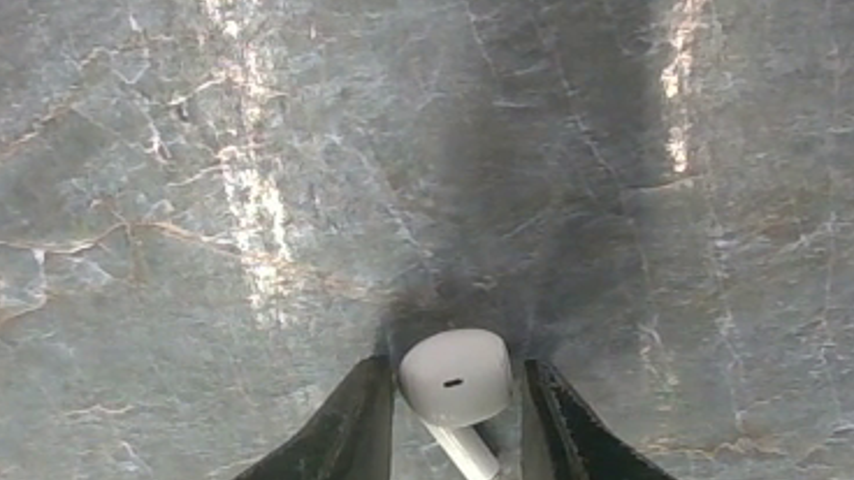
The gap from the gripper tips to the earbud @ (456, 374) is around 0.3 in.
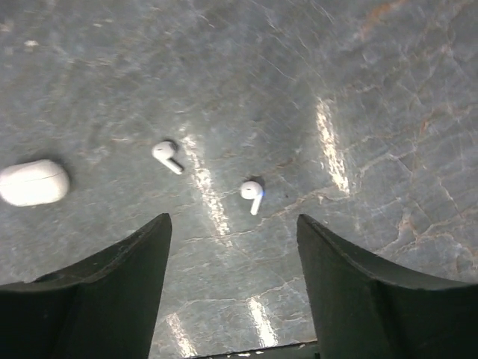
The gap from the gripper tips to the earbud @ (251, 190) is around 3.8 in.
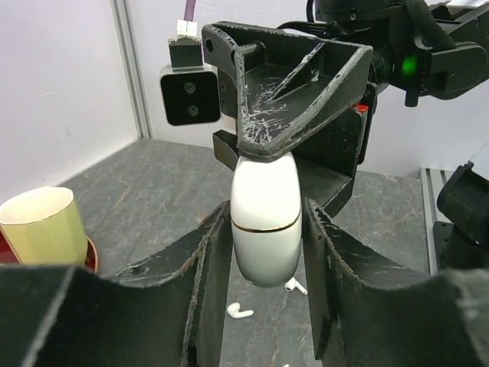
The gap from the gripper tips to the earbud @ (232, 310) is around 11.6 in.
